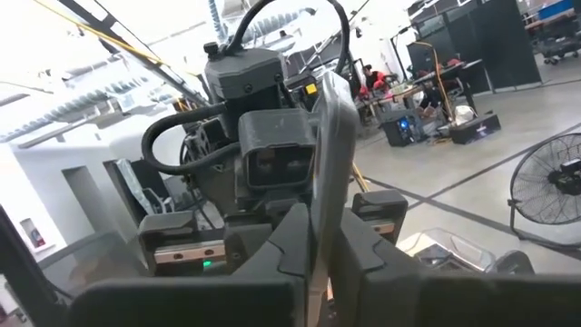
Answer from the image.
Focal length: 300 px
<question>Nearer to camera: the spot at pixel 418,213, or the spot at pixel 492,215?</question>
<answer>Checking the spot at pixel 418,213 against the spot at pixel 492,215, the one with less depth is the spot at pixel 492,215.</answer>
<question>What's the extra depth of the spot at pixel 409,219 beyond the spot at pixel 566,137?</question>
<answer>With the spot at pixel 566,137 set to zero depth, the spot at pixel 409,219 sits at 3.6 ft.</answer>
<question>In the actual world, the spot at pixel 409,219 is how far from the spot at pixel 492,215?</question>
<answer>The actual distance between the spot at pixel 409,219 and the spot at pixel 492,215 is close to 2.1 ft.</answer>
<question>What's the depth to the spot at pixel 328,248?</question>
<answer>The estimated depth of the spot at pixel 328,248 from the camera is 0.3 ft.</answer>
